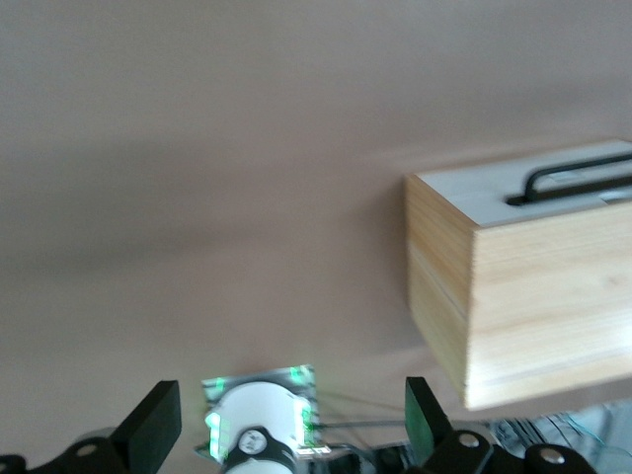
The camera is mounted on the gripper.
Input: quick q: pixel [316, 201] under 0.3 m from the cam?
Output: No
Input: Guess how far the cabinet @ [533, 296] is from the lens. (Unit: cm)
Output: 41.3 cm
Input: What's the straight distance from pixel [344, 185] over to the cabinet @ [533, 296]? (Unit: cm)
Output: 27.8 cm
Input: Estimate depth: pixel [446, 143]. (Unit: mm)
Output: 544 mm
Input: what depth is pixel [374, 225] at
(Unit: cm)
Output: 58.5 cm
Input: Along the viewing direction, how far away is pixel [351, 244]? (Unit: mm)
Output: 592 mm
